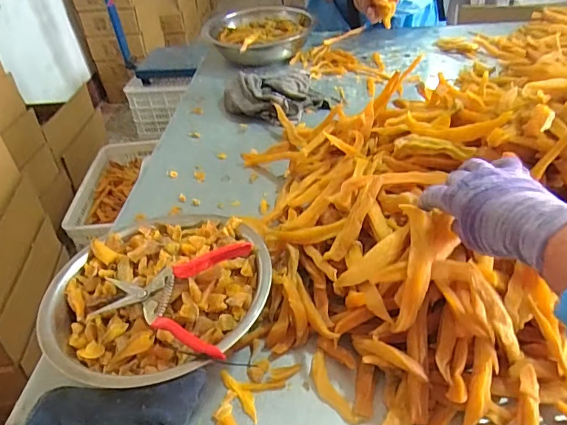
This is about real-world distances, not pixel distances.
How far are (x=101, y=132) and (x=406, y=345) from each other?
2176 mm

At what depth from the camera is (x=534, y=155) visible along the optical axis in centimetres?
56.4

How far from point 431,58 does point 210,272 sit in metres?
0.857

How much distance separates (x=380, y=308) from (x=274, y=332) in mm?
127

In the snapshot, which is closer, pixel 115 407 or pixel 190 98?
pixel 115 407

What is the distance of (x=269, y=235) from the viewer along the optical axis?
23.90 inches

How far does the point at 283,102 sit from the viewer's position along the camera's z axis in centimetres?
90.9

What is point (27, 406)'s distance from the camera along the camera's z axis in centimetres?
49.5

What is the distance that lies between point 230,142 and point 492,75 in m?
0.585

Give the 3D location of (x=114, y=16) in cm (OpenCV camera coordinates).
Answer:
(-87.9, -101.8, 235.4)

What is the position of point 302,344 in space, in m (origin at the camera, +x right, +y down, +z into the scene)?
(0.022, 0.153, 0.524)

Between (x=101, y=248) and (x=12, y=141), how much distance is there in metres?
1.077

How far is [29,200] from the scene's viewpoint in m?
1.244

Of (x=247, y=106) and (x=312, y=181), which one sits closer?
(x=312, y=181)

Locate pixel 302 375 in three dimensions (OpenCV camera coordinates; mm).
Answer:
(21, 180, 500)

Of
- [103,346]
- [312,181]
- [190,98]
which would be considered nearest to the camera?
[103,346]

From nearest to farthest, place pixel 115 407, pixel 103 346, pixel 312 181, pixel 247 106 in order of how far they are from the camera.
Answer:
pixel 115 407, pixel 103 346, pixel 312 181, pixel 247 106

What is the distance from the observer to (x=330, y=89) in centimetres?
103.8

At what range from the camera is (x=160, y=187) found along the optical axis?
792 millimetres

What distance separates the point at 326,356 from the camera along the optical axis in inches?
20.15

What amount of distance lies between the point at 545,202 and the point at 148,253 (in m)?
0.441

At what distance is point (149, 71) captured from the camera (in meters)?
2.408
